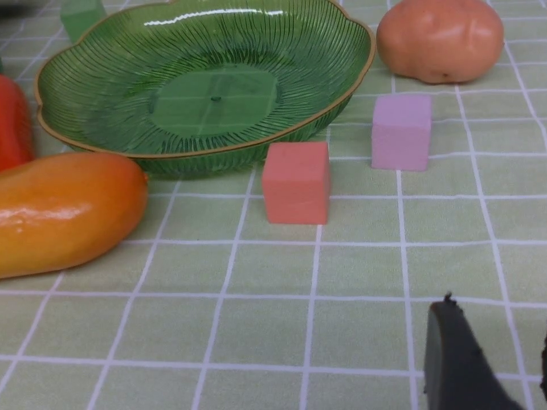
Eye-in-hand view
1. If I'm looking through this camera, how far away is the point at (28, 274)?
30.4 cm
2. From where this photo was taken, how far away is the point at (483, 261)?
26.7 cm
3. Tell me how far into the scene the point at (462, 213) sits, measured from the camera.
29.4 cm
